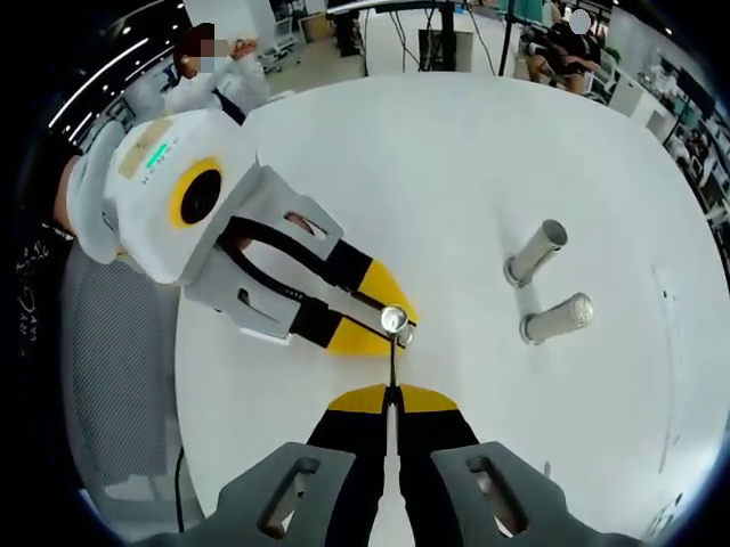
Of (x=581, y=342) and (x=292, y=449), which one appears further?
(x=581, y=342)

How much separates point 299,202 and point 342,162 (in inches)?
5.85

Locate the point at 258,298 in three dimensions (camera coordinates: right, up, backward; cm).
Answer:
(-6.3, -1.0, -11.3)

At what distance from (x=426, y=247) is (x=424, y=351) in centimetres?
8.3

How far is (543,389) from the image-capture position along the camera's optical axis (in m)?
0.140

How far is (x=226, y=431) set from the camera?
0.499ft

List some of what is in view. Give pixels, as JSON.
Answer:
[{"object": "thin cotter pin", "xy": [392, 364]}]

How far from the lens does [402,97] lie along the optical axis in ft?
0.957

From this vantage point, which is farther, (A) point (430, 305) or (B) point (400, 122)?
(B) point (400, 122)

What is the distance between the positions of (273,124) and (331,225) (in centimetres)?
32.2

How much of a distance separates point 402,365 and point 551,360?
0.395ft

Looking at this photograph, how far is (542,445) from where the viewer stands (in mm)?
122

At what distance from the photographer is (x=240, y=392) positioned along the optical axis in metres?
0.165

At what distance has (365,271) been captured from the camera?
13.2cm

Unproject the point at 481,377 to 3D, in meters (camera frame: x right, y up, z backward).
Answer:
(0.073, -0.072, -0.152)

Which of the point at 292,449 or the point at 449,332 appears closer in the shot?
the point at 292,449

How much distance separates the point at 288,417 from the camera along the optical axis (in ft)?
0.510

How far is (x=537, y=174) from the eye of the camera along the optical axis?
0.698 feet
